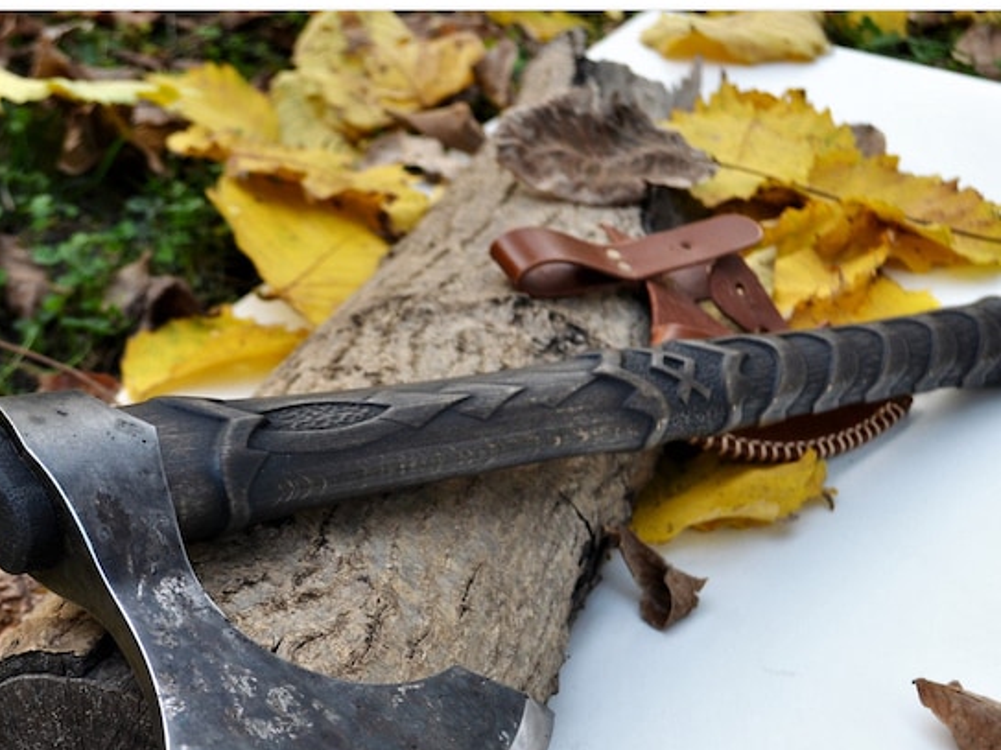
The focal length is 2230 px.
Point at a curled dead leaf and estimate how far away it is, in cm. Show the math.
Pixel: (596, 150)
Edges: (494, 135), (714, 164)
Span in pixels = sqrt((714 - 494)^2 + (164 - 135)^2) = 222 px
Actual span ≈ 10.3 cm
Depth = focal length * actual span / span in pixels = 2230 * 10.3 / 222 = 103.5 cm
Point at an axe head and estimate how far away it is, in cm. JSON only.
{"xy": [235, 697], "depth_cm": 65.5}
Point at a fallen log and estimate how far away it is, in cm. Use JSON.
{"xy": [334, 621], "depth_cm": 71.0}
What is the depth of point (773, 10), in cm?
125.6
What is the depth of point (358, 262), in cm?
106.9
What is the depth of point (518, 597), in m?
0.774
